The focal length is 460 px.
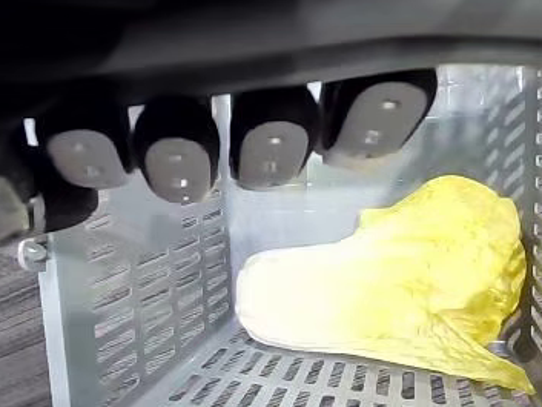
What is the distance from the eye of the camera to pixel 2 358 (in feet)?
2.421

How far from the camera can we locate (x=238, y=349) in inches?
12.83

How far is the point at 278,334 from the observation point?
0.343 meters

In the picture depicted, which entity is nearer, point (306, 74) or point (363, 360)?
point (306, 74)

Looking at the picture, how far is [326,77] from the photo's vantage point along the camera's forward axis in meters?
0.074

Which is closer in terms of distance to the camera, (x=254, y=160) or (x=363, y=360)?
(x=254, y=160)

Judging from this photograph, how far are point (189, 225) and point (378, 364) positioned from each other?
0.155 m

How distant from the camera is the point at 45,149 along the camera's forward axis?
0.078 meters

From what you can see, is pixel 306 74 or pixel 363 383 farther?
pixel 363 383

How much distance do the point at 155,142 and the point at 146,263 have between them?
0.675 feet

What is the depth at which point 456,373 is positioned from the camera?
30.8cm

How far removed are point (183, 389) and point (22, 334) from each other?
0.616 metres

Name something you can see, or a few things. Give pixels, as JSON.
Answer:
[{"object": "crumpled yellow leafy vegetable", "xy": [393, 283]}]

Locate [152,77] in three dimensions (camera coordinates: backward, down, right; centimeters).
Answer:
(-7.0, -1.9, -1.8)

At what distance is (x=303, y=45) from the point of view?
6.7cm

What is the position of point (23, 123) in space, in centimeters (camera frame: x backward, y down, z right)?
(-7.4, -1.4, -4.2)

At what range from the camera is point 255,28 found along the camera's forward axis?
6.4cm

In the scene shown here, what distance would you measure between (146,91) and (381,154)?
4.7cm
